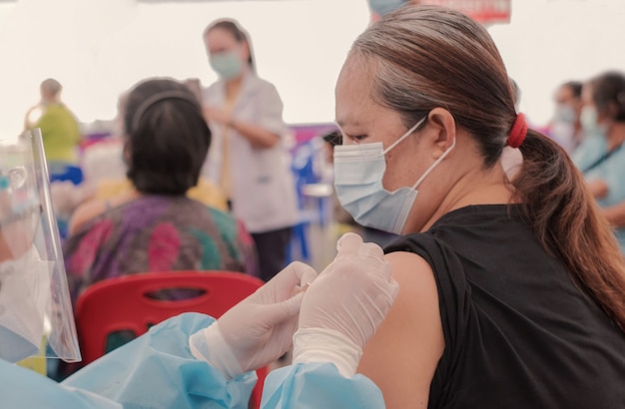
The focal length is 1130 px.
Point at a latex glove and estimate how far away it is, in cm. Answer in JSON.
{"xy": [344, 305], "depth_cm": 141.0}
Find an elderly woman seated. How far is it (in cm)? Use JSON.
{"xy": [157, 201], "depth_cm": 233.7}
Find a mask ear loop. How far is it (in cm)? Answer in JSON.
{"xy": [434, 165], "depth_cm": 164.9}
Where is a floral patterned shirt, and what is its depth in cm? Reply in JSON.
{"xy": [157, 241], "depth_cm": 226.3}
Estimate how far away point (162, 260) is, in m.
2.24
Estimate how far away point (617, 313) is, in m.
1.60
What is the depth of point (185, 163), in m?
2.38
